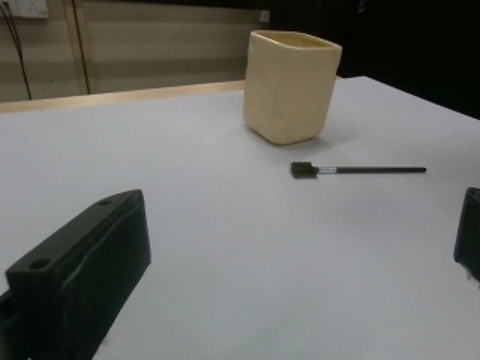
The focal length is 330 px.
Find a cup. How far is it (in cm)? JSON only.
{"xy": [293, 57], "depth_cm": 31.8}
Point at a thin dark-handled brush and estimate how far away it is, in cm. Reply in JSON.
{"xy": [302, 168], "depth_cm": 33.3}
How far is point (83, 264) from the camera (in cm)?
6.2
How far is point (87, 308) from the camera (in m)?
0.06
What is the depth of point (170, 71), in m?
1.59
